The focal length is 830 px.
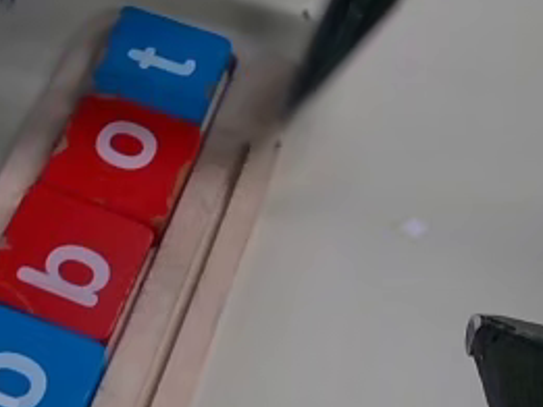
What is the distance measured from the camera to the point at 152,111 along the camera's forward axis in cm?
20.4

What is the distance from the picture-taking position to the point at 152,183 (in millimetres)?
191

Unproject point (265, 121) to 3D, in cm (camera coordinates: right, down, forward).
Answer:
(-0.2, -2.1, 21.9)

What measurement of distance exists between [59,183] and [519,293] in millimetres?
111

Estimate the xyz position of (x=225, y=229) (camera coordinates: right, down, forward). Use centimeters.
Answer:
(-1.1, 0.6, 19.5)

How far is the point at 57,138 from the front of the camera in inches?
7.87

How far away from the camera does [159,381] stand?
0.169 meters

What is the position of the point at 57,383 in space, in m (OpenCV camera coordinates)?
(-0.043, 0.036, 0.158)

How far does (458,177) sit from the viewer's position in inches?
8.74

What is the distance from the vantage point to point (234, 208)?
200mm

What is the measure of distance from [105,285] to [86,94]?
0.178 ft

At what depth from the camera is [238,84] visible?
0.735ft

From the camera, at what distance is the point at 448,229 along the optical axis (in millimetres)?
212

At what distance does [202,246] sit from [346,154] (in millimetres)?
49

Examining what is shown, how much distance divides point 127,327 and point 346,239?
5.9cm

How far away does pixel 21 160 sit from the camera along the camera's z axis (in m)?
0.194
